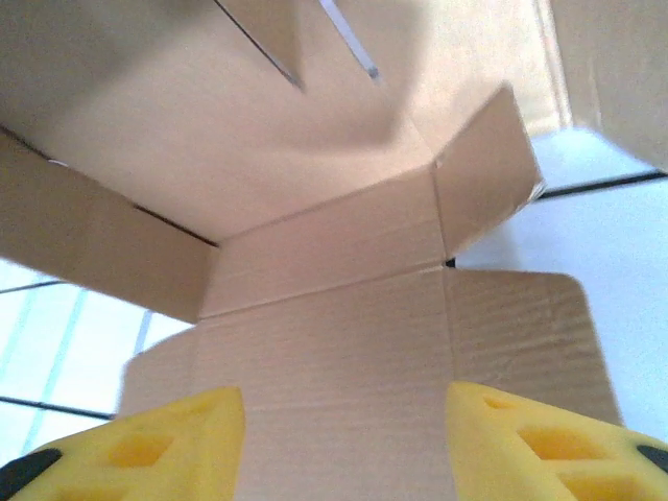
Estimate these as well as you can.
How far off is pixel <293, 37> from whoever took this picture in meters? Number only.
0.132

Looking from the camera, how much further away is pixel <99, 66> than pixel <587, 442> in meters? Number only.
0.073

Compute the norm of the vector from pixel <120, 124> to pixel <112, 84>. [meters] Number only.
0.020

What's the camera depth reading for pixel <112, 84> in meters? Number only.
0.145

